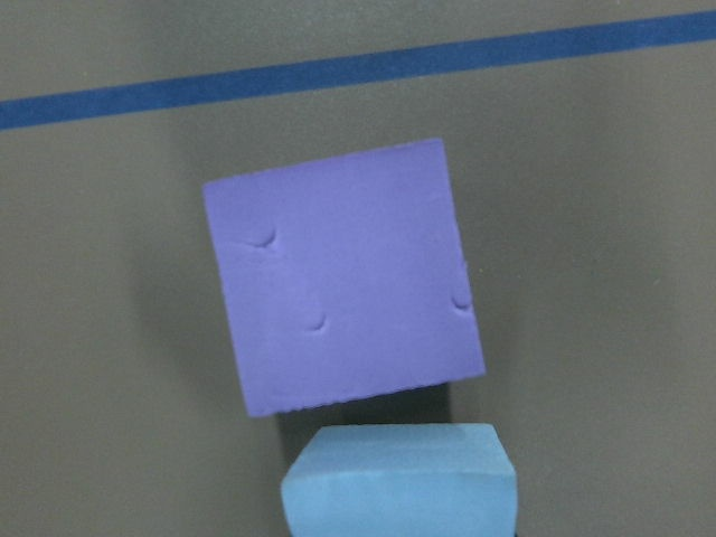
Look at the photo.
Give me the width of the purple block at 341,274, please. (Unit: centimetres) 6.1 cm.
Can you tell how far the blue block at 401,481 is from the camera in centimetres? 13.2 cm.
